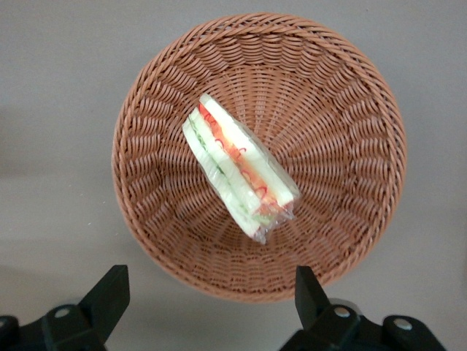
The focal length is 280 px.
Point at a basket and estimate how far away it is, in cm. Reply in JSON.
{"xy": [311, 96], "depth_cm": 30.4}
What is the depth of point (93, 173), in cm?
34.2
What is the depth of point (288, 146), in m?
0.32
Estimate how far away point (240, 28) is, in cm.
24.8
